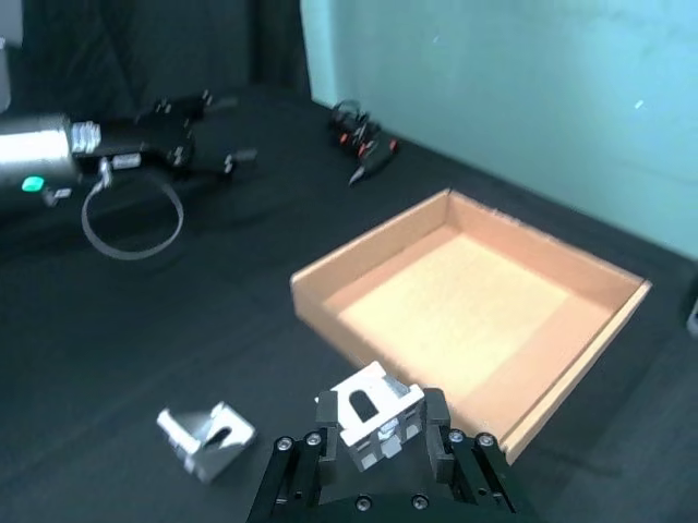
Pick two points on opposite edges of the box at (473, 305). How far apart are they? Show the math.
Physical size ~ 20.2 cm
Edges: (363, 235), (583, 375)
Apparent size = sqrt((583 - 363)**2 + (375 - 235)**2) = 261 px
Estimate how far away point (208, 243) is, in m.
0.447
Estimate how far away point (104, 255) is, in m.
0.432
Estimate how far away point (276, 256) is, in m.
0.429
